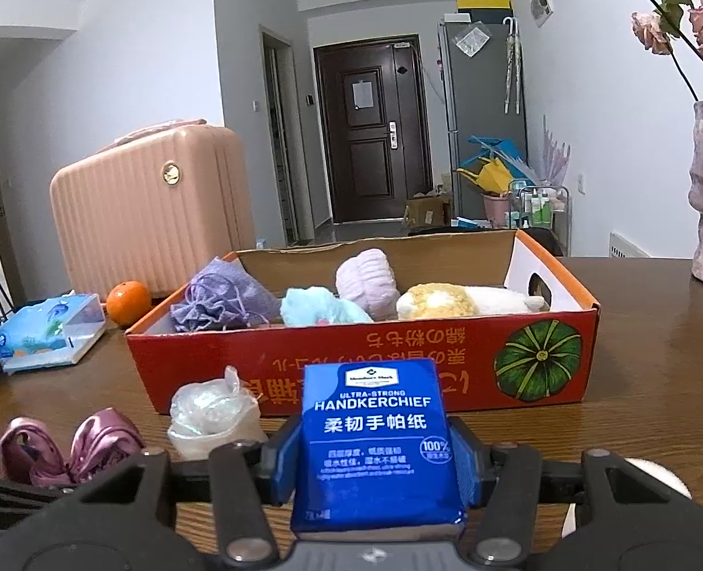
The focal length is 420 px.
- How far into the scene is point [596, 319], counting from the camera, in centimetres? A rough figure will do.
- 23 centimetres
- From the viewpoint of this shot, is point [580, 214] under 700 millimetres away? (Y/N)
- N
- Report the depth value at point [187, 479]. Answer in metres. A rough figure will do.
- 0.08 metres
